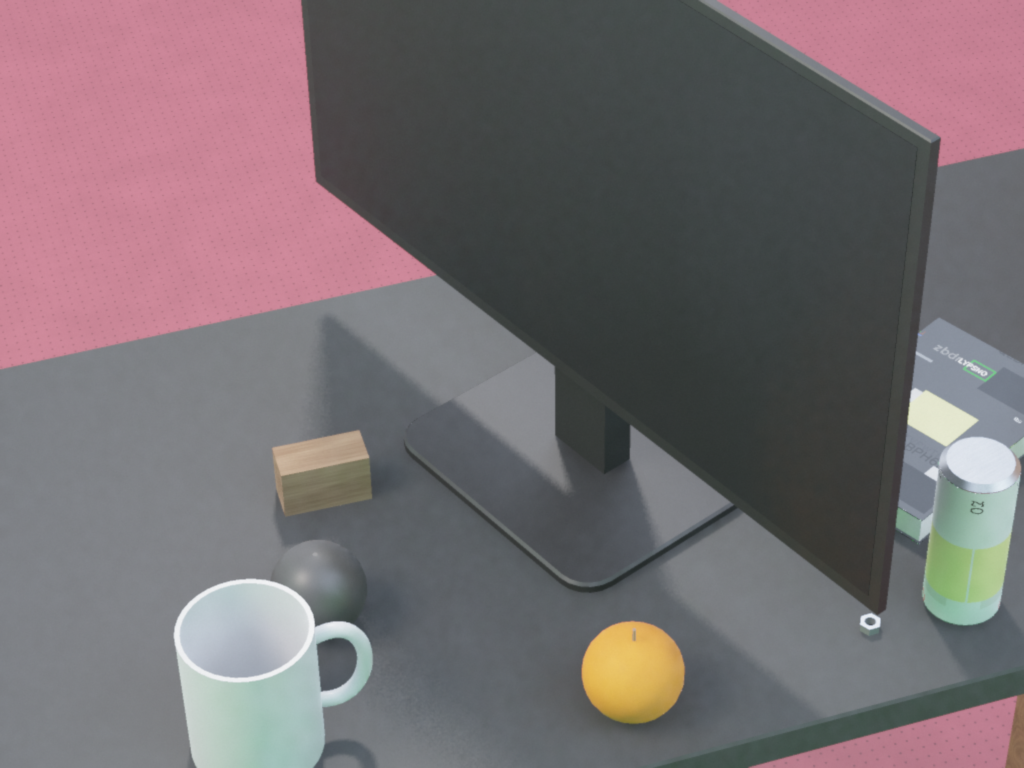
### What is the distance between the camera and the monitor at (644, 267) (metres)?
1.70

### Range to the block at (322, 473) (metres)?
1.85

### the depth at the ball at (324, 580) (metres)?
1.74

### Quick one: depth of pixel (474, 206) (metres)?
1.84

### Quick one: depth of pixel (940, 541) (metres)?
1.74

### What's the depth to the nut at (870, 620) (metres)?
1.78

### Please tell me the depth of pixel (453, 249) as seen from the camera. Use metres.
1.89

